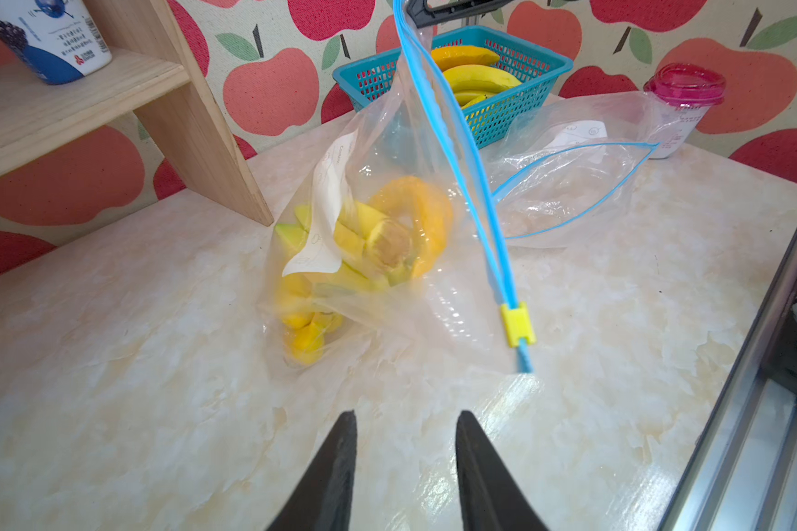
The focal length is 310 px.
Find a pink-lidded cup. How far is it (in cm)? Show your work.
Location: (683, 84)
Edges: (648, 80), (695, 125)
Span in pixels = sqrt((695 - 648)^2 + (125 - 80)^2) = 65 px
Physical span ≈ 9.5 cm
Depth = focal length * physical span / span in pixels = 310 * 9.5 / 65 = 45.3 cm
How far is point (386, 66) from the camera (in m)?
0.59
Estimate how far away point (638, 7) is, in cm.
54.8
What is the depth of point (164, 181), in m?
0.54
